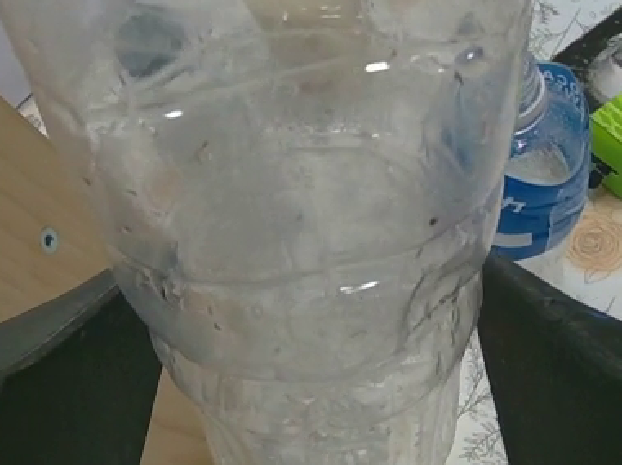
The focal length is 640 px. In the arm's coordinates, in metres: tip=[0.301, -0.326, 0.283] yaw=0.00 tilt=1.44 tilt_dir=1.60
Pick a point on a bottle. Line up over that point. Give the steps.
Bottle: pixel (549, 163)
Spot straight below the gripper: (422, 453)
Gap right in the picture ~ 0.070 m
Gap up in the picture ~ 0.073 m
Picture right, in the arm's axes = (cos(yaw), sin(yaw)) = (cos(0.00), sin(0.00)) = (1.000, 0.000)
Picture up, in the arm's axes = (-sin(yaw), cos(yaw)) = (0.000, 1.000)
Move = gap right * picture right + gap up * picture up = 0.070 * (1.000, 0.000) + 0.073 * (0.000, 1.000) = (0.070, 0.073) m
New position = tip + move = (0.301, -0.326) + (0.070, 0.073) = (0.371, -0.253) m
Length of the move = sqrt(0.070**2 + 0.073**2) = 0.101 m
Already lined up (within 0.02 m)? 0.101 >= 0.02, so no
